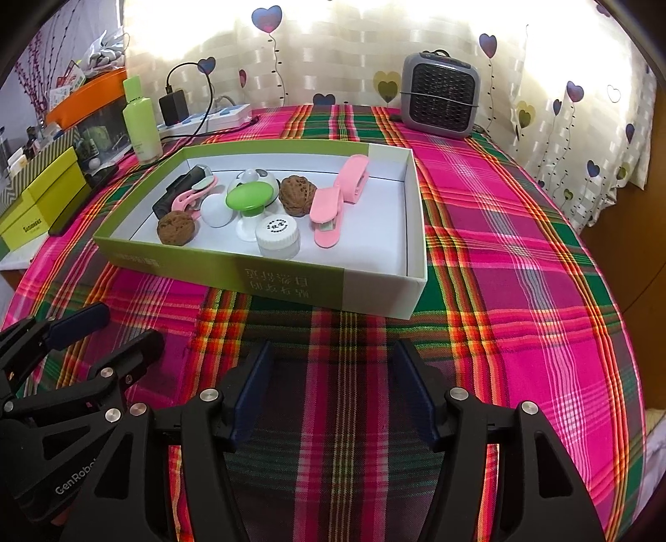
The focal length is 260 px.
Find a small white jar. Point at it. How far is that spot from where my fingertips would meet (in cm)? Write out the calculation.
Where the fingertips would meet: at (332, 350), depth: about 12.9 cm
Small white jar: at (278, 236), depth: about 14.9 cm
Forward = object depth - fingertip depth = 14.9 - 12.9 = 2.0 cm
Right of the fingertips: about -3.2 cm
Down from the fingertips: about -6.3 cm
Distance = sqrt(forward^2 + right^2 + down^2) = sqrt(2.0^2 + (-3.2)^2 + (-6.3)^2) = 7.3 cm
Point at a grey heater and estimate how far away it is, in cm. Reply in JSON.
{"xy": [440, 87], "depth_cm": 26.3}
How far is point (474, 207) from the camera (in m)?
0.204
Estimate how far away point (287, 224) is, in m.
0.154
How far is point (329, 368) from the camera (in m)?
0.120
